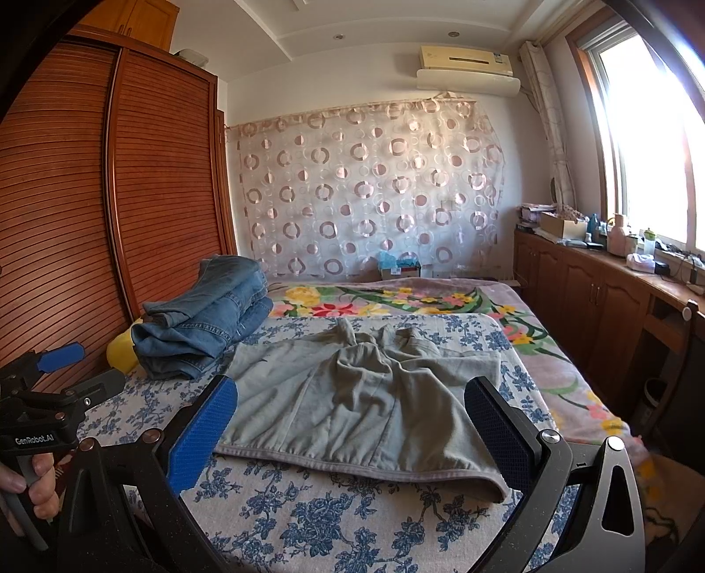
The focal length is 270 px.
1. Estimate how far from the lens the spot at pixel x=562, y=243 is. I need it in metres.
1.27
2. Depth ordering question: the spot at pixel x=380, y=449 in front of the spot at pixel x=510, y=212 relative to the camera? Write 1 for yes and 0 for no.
1
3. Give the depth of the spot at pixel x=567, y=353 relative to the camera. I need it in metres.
1.25
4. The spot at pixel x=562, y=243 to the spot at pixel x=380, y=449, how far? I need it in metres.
1.75
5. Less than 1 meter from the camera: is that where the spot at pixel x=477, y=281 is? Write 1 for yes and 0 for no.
0
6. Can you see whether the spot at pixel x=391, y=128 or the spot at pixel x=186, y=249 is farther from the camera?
spot at pixel x=391, y=128
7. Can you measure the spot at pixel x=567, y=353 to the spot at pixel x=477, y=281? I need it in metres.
0.73
